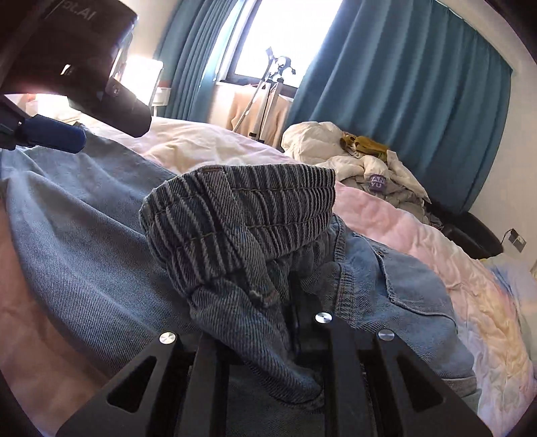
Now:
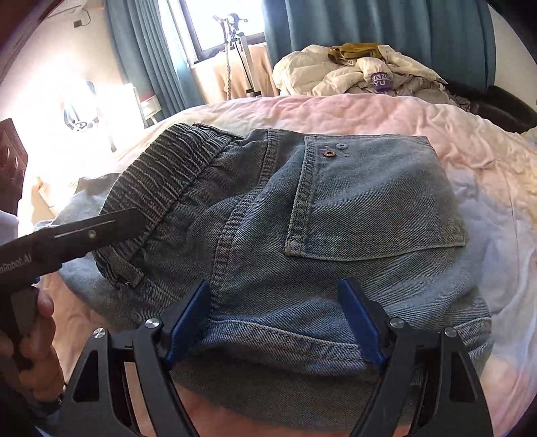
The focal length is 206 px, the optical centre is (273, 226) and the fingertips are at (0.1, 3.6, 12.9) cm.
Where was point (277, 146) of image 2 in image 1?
[344, 233]
